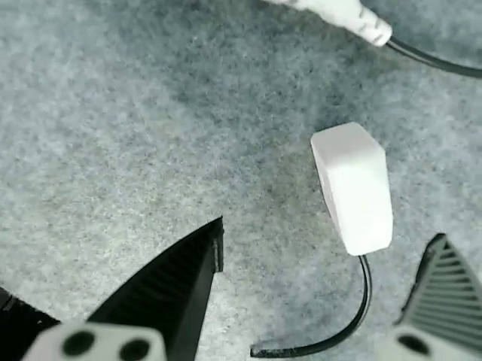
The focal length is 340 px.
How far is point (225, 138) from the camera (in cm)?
13.9
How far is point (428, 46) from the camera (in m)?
0.123
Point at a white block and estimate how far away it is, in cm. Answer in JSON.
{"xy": [353, 189], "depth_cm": 11.6}
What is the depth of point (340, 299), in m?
0.185
